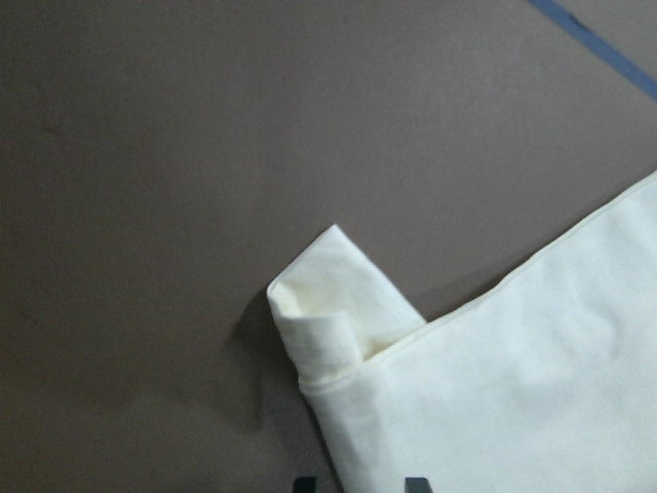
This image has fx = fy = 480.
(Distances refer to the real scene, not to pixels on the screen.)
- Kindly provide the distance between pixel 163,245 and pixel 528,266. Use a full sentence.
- The segment joining pixel 163,245 and pixel 528,266 has a length of 0.154 m.
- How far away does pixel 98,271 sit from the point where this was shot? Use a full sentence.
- The image puts pixel 98,271 at a depth of 0.170 m.
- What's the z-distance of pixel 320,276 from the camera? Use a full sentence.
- The image puts pixel 320,276 at a depth of 0.188 m.
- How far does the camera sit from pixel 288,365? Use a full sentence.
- Along the camera's viewing axis, pixel 288,365 is 0.186 m out.
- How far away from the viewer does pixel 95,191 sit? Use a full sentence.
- Measured from the camera, pixel 95,191 is 0.170 m away.
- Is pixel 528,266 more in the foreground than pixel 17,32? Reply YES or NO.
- NO.
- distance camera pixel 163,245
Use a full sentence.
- From the look of it, pixel 163,245 is 0.175 m from the camera.
